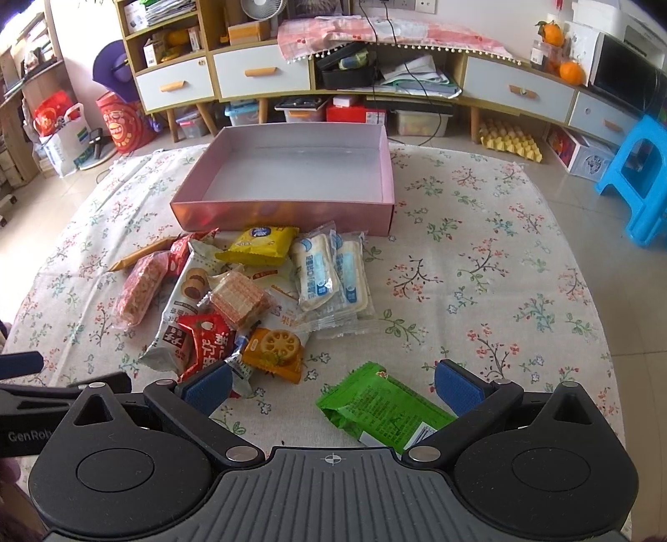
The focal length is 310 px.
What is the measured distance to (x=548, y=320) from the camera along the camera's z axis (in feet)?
0.86

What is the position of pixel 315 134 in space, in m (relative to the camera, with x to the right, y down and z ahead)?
(-0.029, -0.235, 0.436)

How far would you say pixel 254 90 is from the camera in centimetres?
99.3

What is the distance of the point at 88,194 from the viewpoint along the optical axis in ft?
3.54

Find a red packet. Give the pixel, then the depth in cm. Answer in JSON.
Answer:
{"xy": [204, 343], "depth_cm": 22.7}

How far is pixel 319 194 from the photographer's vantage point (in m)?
0.39

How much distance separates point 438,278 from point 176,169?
1.426ft

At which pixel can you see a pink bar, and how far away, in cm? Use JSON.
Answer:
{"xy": [138, 287], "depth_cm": 26.8}

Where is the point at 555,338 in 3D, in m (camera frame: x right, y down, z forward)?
(0.220, 0.051, 0.252)

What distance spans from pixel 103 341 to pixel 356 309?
27.2cm

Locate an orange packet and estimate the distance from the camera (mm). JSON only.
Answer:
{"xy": [273, 350], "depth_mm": 239}

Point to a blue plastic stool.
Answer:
(638, 175)

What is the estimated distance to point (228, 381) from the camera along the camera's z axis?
11.6 centimetres

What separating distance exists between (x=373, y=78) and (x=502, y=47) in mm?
516

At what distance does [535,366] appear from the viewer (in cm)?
23.8

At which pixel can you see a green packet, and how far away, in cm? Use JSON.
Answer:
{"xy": [382, 409], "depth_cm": 19.0}

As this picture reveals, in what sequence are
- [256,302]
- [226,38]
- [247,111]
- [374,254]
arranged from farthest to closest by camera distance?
[247,111] > [226,38] > [374,254] > [256,302]

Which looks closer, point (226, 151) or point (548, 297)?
point (548, 297)

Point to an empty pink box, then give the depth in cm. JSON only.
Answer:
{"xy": [283, 214], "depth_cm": 32.4}

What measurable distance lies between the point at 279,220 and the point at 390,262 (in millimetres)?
128

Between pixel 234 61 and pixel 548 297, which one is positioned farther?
pixel 234 61

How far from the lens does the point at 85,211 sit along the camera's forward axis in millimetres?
409

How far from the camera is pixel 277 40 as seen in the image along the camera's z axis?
0.82 meters
